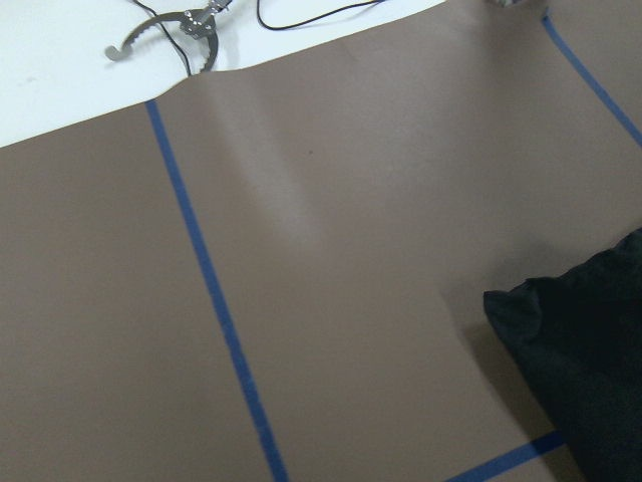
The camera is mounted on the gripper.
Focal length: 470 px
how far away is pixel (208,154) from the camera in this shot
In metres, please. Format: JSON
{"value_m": 0.466}
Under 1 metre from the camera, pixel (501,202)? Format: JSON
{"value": true}
